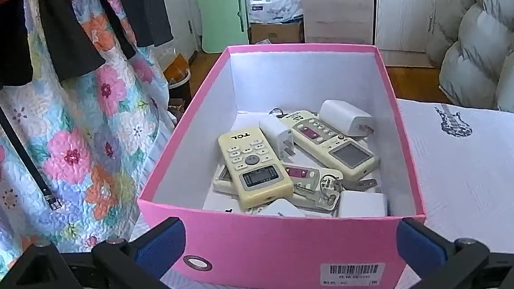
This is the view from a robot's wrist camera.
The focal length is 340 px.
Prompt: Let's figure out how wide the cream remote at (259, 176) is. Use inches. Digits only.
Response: 2.1

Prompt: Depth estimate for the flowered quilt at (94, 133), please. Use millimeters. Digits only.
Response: 928

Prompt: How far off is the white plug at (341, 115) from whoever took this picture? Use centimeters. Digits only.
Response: 42.0

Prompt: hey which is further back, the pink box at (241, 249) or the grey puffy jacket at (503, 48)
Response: grey puffy jacket

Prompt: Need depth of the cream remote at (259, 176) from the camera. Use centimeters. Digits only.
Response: 34.8

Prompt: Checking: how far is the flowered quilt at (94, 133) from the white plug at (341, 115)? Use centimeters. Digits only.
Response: 84.0

